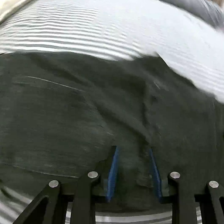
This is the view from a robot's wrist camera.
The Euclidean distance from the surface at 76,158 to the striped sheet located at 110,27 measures 0.289 meters.
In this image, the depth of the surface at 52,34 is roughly 0.231 meters.
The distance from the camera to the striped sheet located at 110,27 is 0.270 meters.
